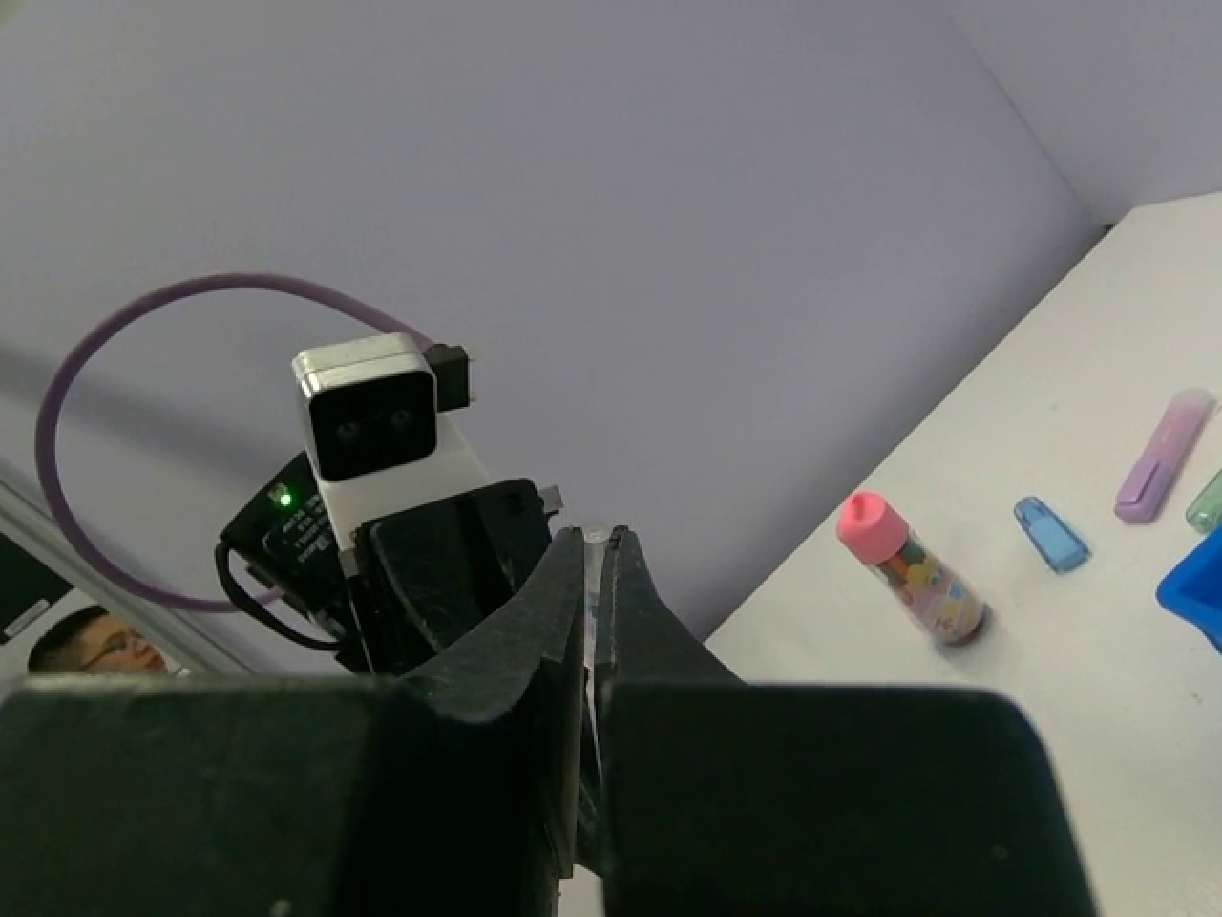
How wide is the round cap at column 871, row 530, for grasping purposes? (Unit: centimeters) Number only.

4.5

